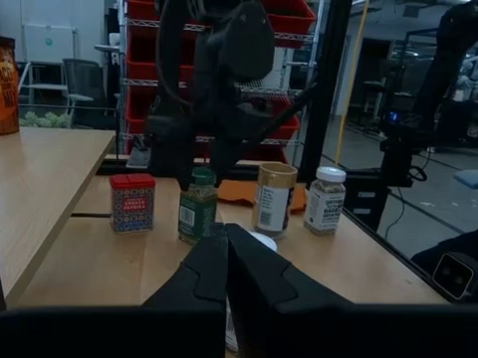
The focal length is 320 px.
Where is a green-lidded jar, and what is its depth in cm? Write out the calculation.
Pixel: (198, 199)
Edge pixels: (179, 203), (216, 207)
Size in pixels = √((216 - 179)² + (207 - 203)²) = 37 px
Actual size ≈ 5.4 cm
Depth = focal length · actual size / size in pixels = 320 · 5.4 / 37 = 46.7 cm
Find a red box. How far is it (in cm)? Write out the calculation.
Pixel: (131, 185)
Edge pixels: (112, 203), (153, 203)
Size in pixels = 153 - 112 = 41 px
Actual size ≈ 6.3 cm
Depth = focal length · actual size / size in pixels = 320 · 6.3 / 41 = 49.2 cm
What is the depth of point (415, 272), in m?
0.453
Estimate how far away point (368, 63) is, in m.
4.765
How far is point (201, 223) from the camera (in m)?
0.469
